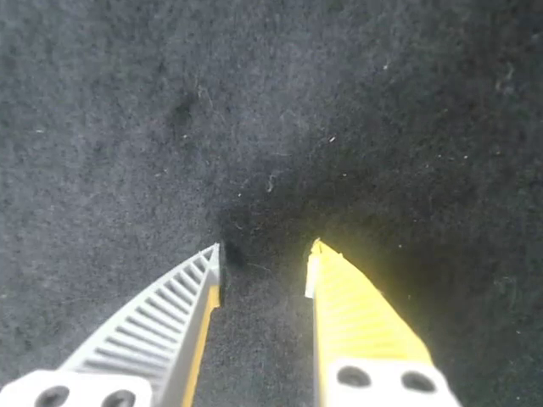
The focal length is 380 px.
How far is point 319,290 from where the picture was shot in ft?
0.321

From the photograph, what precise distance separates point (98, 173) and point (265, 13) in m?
0.066

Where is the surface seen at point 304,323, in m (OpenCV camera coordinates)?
(0.014, 0.043, 0.132)

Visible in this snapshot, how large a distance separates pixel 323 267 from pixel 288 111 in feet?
0.147

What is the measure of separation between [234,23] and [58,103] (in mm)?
54

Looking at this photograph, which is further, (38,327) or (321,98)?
(38,327)

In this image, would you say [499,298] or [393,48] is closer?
[393,48]

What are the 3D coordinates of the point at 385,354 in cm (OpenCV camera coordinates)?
(2.5, 3.1, 7.7)

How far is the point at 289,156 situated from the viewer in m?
0.114

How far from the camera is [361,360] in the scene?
7.2 centimetres

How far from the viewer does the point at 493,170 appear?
0.114m

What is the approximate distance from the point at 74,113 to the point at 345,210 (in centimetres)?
8.5

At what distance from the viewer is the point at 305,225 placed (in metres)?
0.121

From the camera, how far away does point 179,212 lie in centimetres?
12.0

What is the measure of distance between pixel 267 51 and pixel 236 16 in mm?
12

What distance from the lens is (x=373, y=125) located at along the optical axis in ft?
0.363

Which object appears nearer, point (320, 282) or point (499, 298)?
point (320, 282)

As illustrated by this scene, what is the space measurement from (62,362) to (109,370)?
78 mm

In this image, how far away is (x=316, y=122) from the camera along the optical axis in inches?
4.35

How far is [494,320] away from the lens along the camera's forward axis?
13.1 centimetres

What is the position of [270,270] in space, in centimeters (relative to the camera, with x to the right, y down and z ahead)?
(0.3, 2.3, 12.6)
